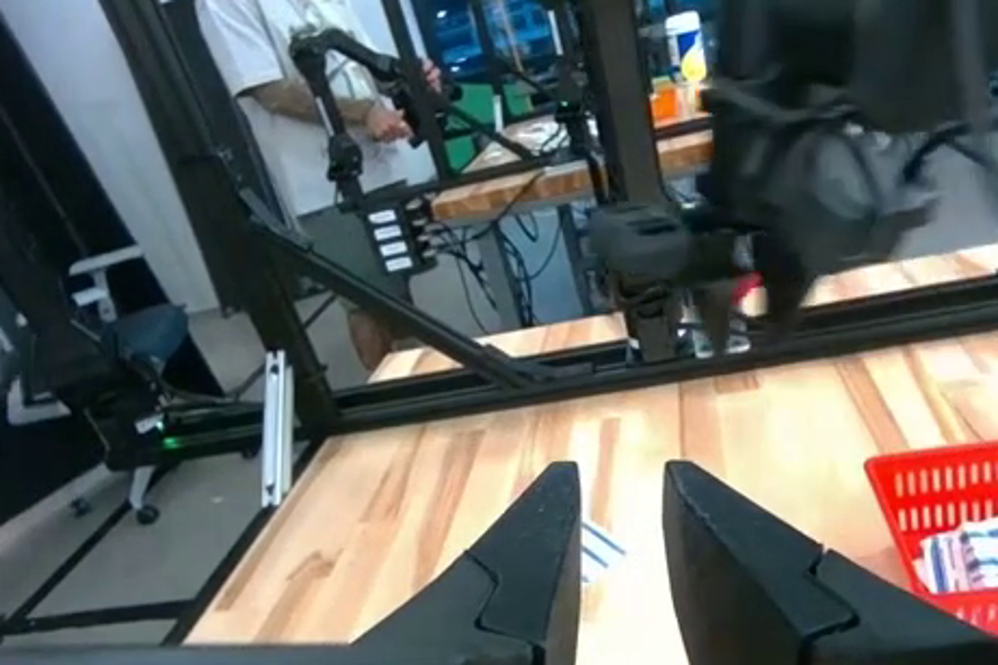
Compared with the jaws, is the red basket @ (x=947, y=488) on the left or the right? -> Measured against the claw, the red basket @ (x=947, y=488) lies right.
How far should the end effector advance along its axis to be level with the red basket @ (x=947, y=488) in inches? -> The gripper's remaining advance to be level with the red basket @ (x=947, y=488) is 10.8 inches.
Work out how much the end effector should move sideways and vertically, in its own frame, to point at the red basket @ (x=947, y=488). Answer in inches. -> The in-plane displacement from the gripper axis to the red basket @ (x=947, y=488) amounts to 8.5 inches right and 6.0 inches down.
